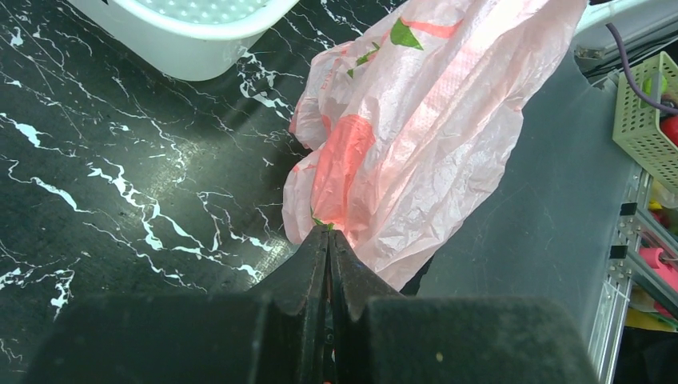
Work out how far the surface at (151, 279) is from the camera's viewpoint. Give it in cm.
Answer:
37.0 cm
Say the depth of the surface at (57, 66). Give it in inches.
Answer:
14.4 in
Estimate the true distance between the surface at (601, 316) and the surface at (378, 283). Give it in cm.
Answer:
79.9 cm
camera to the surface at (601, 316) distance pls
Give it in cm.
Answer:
66.3 cm
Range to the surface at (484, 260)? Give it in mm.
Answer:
563 mm
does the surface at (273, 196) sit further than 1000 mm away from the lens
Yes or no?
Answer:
no
